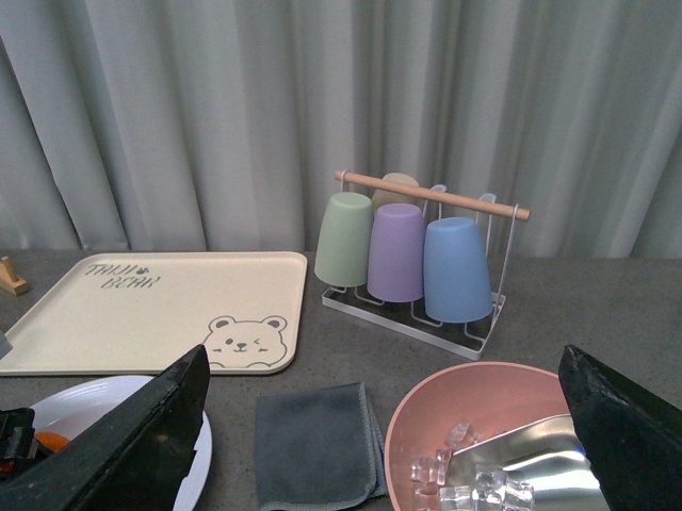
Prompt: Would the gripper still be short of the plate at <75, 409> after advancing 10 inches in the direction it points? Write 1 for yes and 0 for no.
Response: 0

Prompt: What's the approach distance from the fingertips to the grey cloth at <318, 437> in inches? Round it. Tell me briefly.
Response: The grey cloth at <318, 437>: 8 inches.

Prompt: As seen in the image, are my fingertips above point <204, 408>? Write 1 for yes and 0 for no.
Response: 1.

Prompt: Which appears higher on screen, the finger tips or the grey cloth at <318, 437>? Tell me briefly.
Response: The finger tips are higher in the frame.

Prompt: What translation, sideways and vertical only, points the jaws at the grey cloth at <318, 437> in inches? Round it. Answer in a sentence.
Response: 1 inch left and 11 inches down should do it.

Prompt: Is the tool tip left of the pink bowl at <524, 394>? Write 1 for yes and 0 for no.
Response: 1

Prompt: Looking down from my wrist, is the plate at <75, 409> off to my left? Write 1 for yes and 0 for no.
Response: 1

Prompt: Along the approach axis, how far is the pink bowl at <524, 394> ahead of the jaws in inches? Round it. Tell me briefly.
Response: The pink bowl at <524, 394>: 7 inches.

